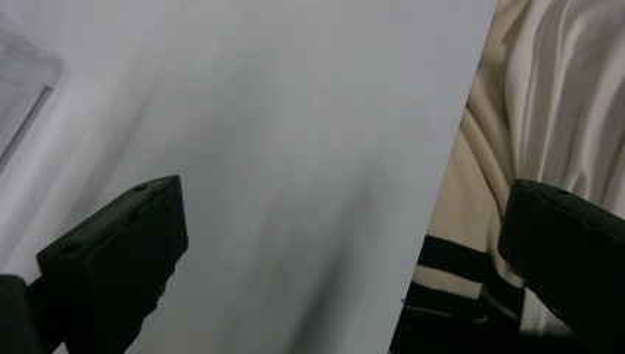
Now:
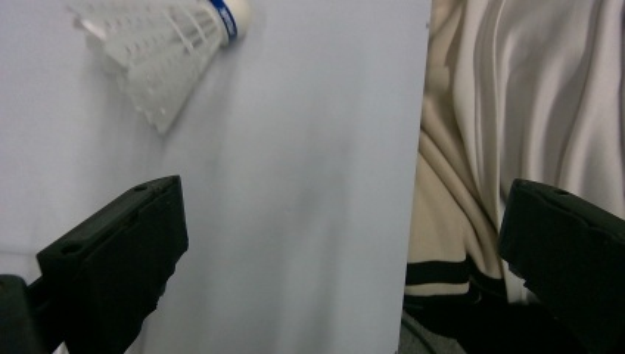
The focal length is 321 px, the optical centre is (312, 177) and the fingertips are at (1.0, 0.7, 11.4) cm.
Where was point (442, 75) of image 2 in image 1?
[498, 51]
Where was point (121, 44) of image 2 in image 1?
out of view
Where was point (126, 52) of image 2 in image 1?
out of view
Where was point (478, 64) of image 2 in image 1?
[539, 41]
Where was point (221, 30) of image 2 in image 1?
out of view
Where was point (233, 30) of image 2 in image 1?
out of view
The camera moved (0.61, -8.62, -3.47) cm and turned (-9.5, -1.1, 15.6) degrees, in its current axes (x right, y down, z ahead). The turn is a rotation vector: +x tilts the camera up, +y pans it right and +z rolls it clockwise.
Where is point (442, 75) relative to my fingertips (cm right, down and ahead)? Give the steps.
Match in image 1: (498, 51)
Lens distortion: small
With the camera's turn undone = (498, 51) rotated by (9.5, 1.1, -15.6) degrees = (472, -70)
Shift in y = -70 - 75 = -145 px
Pixels from centre = -70 - 177 = -247 px
Depth = (focal length * move down - pixels from centre * move ahead) / shift = (321 * (-8.62) - (-247) * (-3.47)) / (-145) = (-2767.02 - 857.09) / (-145) = -3624.11 / (-145) = 25.0 cm
Right of the camera = (x - centre x) * depth / focal length = (442 - 312) * 25.0 / 321 = 10.1 cm
Down from the camera = (y - centre y) * depth / focal length = (75 - 177) * 25.0 / 321 = -7.9 cm
From the fingertips = (right, down, depth) - fingertips = (10.1, -7.9, 25.0) - (1.0, 0.7, 11.4) = (9.1, -8.6, 13.6) cm
If I closed now, would that point be between the fingertips? no
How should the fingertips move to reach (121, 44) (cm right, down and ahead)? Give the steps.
Match in image 1: out of view, so can't triangulate
Depth by eye ~ 12.6 cm
Right of the camera = (x - centre x) * depth / focal length = (121 - 312) * 12.6 / 321 = -7.5 cm
Down from the camera = (y - centre y) * depth / focal length = (44 - 177) * 12.6 / 321 = -5.2 cm
From the fingertips = (right, down, depth) - fingertips = (-7.5, -5.2, 12.6) - (1.0, 0.7, 11.4) = (-8.5, -5.9, 1.2) cm
If I closed now, would that point be between the fingertips? no
